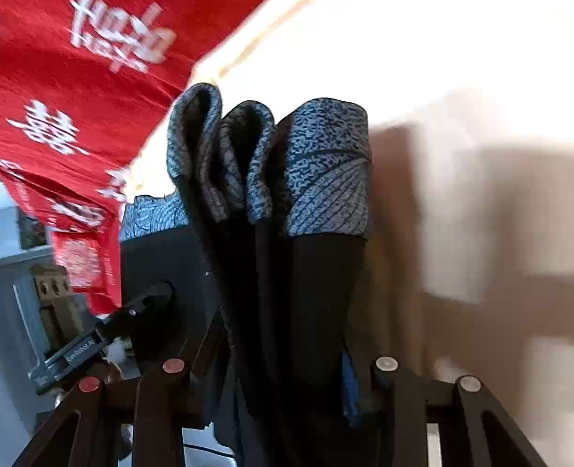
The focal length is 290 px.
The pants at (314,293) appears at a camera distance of 3.2 in.
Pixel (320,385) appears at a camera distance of 3.2 in.
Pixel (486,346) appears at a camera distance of 4.5 in.
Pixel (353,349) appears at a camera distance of 3.3 in.
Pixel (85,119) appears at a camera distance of 15.8 in.
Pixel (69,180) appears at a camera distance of 26.6 in.
